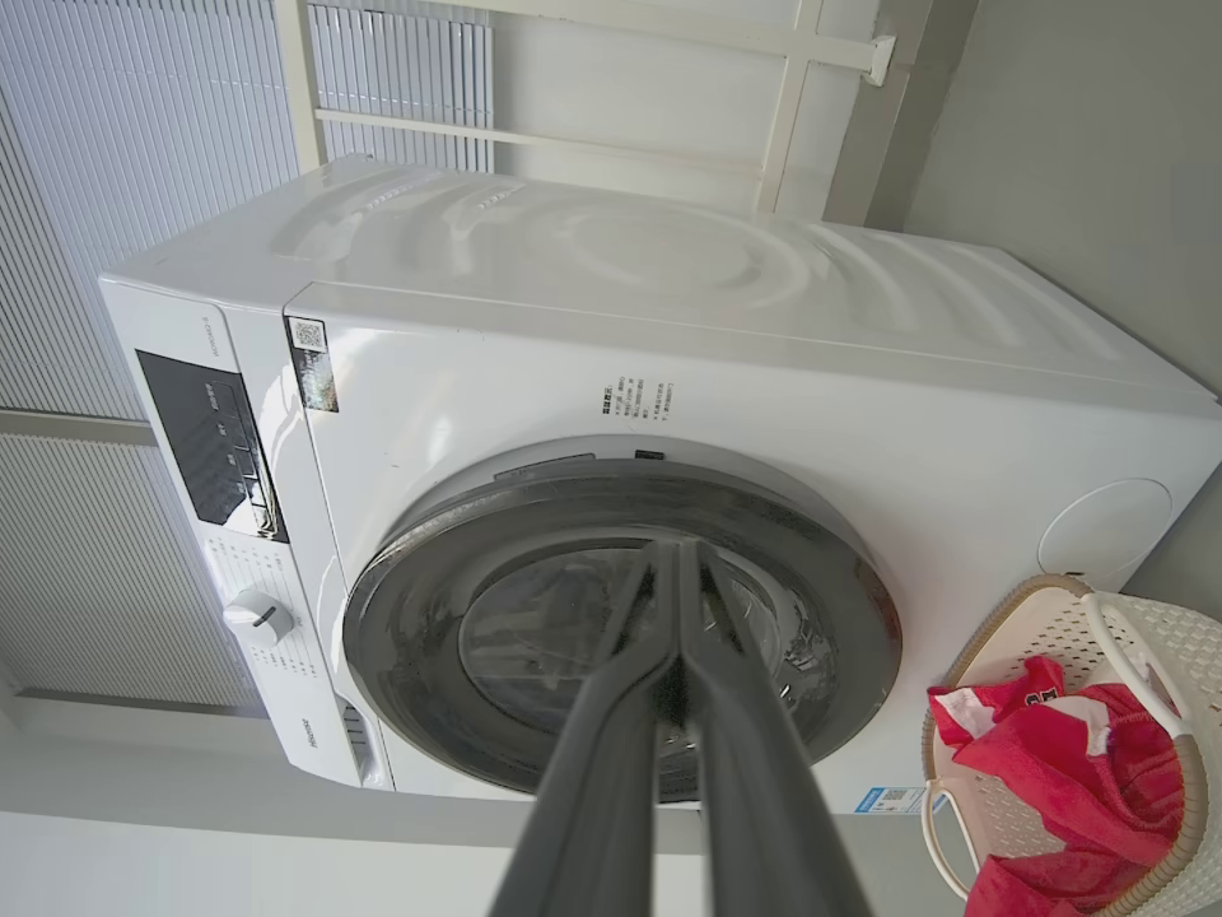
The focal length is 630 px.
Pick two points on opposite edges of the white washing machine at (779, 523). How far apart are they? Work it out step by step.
Physical span: about 81.8 cm
Endpoints: (166, 448), (1135, 568)
Apparent span = sqrt((1135 - 166)^2 + (568 - 448)^2) = 976 px
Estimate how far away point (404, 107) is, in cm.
122.1
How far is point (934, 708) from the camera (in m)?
0.619
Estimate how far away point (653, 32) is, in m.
1.105
